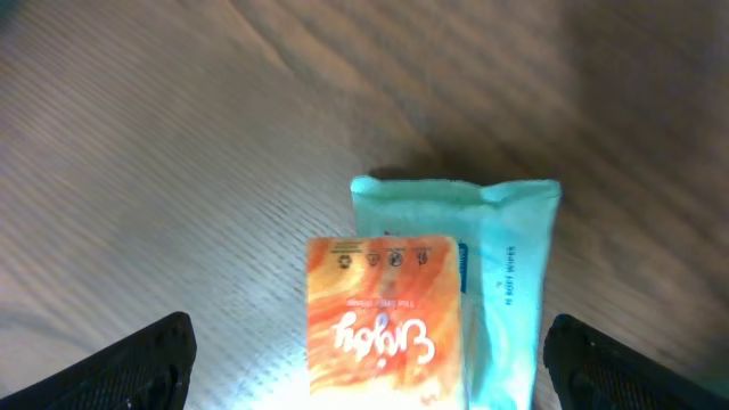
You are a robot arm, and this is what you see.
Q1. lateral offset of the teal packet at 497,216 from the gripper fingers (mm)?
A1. Right by 50 mm.

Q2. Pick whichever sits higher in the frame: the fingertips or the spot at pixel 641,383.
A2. The fingertips.

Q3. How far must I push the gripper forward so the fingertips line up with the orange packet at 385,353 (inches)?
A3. Approximately 0.5 in.

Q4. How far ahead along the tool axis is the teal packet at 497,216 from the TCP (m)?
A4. Approximately 0.053 m.

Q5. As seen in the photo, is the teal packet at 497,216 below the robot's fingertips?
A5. No.

